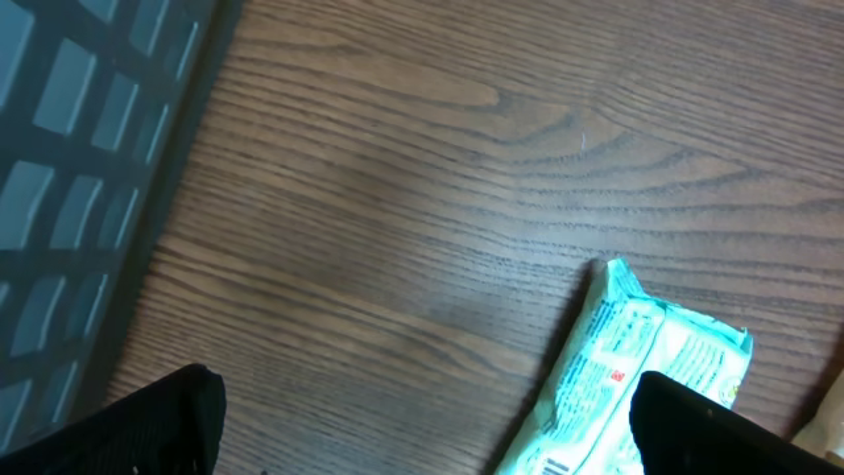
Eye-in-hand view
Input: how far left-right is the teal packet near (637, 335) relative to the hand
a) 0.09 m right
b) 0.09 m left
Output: a
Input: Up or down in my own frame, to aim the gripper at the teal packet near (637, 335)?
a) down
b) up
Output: a
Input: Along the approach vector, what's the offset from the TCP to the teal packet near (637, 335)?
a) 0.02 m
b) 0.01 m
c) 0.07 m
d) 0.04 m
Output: c
